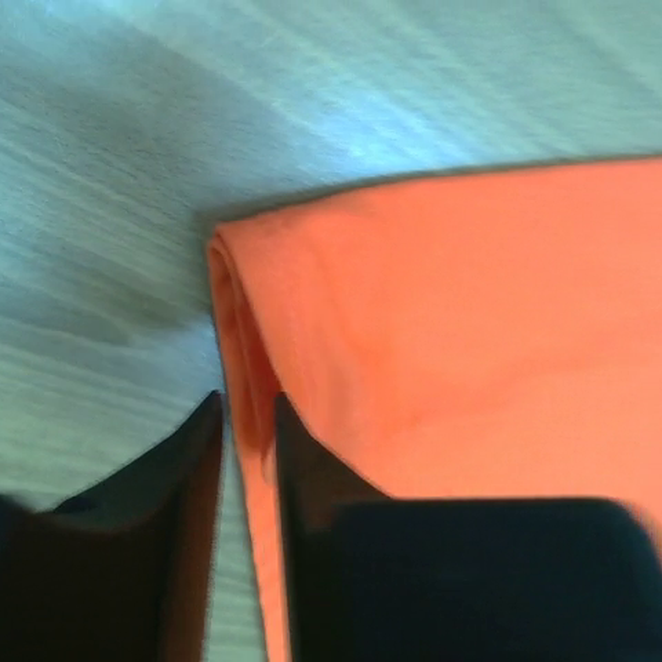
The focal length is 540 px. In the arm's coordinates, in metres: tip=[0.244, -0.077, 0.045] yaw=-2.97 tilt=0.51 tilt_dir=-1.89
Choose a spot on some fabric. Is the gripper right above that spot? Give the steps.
Fabric: at (490, 334)
Spot straight below the gripper: (225, 359)
Error right in the image: about 0.098 m
Error up in the image: about -0.003 m
Image right, in the arm's axes = (cos(yaw), sin(yaw)) = (cos(-2.97), sin(-2.97)) = (-0.985, -0.171)
Image up, in the arm's axes = (-sin(yaw), cos(yaw)) = (0.171, -0.985)
Move = error right * image right + error up * image up = 0.098 * (-0.985, -0.171) + (-0.003) * (0.171, -0.985) = (-0.097, -0.014) m
Target = tip + move = (0.244, -0.077) + (-0.097, -0.014) = (0.147, -0.091) m
Length of the move = sqrt((-0.097)^2 + (-0.014)^2) = 0.098 m
Lined up (within 0.02 m)? 0.098 >= 0.02, so no
